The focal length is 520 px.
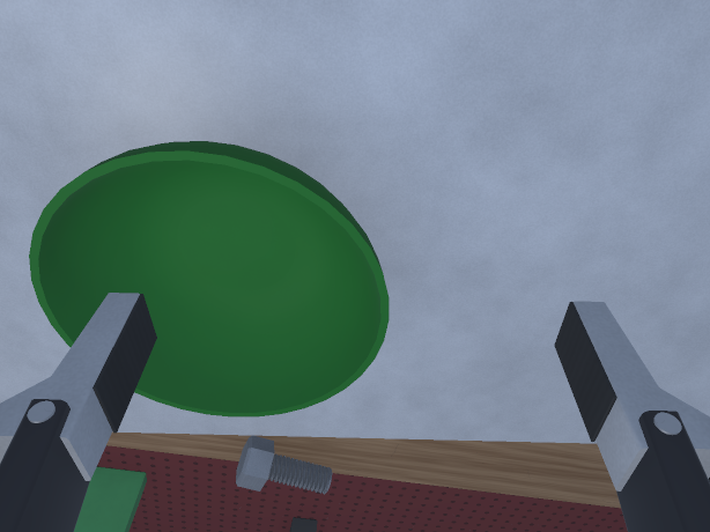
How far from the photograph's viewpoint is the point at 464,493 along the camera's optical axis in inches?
61.23

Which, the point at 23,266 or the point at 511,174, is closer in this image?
the point at 511,174

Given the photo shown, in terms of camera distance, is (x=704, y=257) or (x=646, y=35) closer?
(x=646, y=35)

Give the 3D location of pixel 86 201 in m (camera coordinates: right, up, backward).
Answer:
(-0.093, 0.022, -0.182)

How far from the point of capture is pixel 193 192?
20.5cm

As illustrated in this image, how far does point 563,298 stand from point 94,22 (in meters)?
0.22

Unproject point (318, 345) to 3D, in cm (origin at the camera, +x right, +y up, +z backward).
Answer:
(-1.6, -3.5, -23.1)

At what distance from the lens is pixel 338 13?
167 mm

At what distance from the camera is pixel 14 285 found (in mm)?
244

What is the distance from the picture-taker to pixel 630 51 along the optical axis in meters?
0.17

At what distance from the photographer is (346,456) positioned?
330 mm

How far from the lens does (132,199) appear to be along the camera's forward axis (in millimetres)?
199

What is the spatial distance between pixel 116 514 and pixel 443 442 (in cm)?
142.2

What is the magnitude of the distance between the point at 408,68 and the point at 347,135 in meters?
0.03

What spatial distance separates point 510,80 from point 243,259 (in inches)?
5.00

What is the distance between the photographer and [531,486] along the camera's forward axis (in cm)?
34.7
